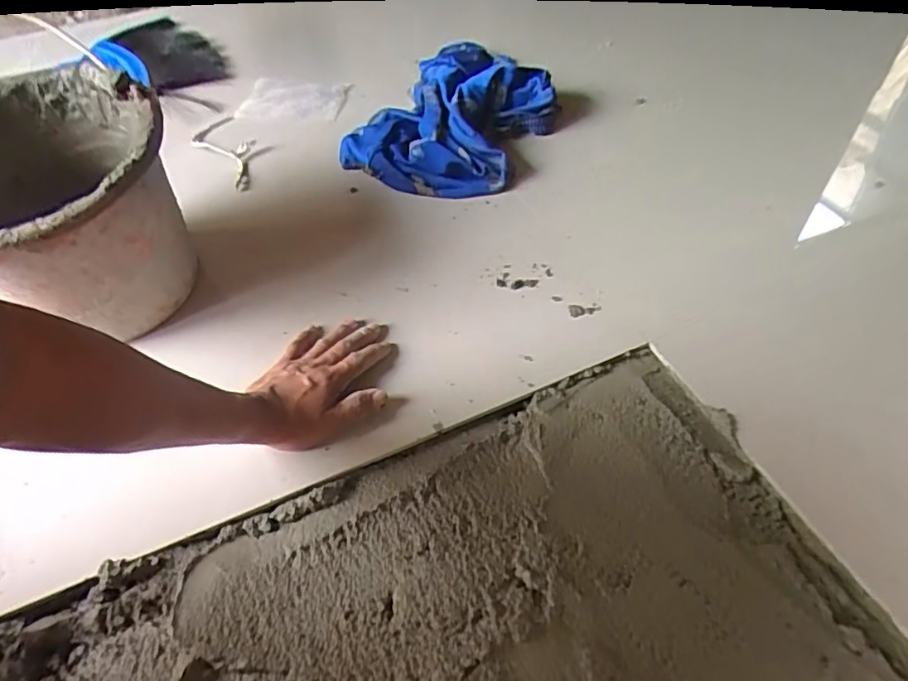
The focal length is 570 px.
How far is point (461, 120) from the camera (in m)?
0.742
